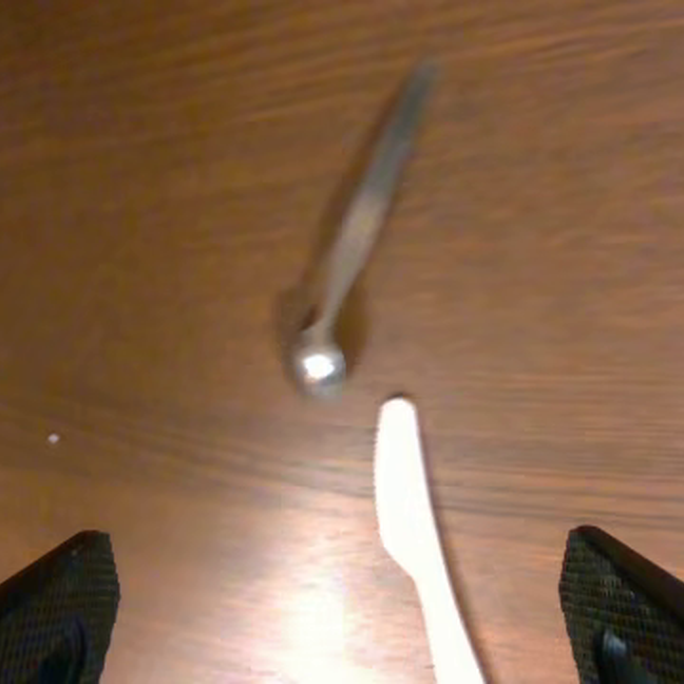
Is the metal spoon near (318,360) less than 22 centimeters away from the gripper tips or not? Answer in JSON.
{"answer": true}
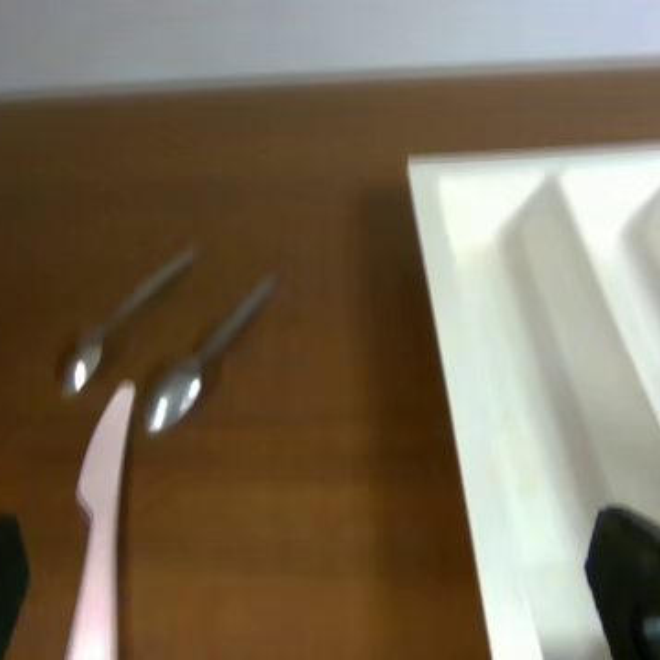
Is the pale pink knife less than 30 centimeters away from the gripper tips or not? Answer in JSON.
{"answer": true}
